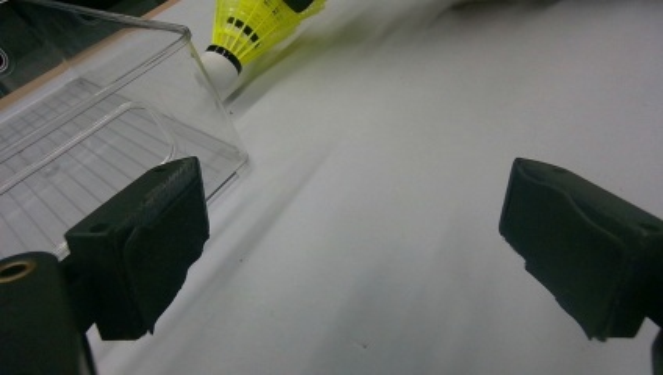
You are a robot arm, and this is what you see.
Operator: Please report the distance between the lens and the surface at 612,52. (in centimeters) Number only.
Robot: 20.3
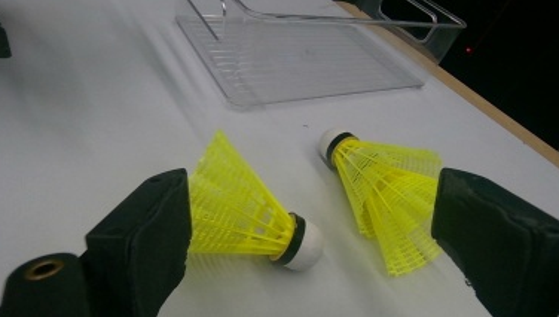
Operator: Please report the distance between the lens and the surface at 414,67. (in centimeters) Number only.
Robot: 34.0
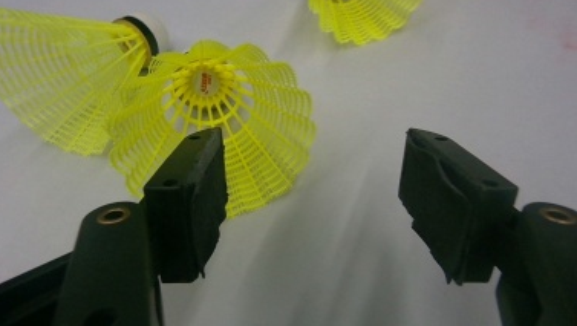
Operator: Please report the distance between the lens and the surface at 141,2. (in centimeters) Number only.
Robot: 24.1
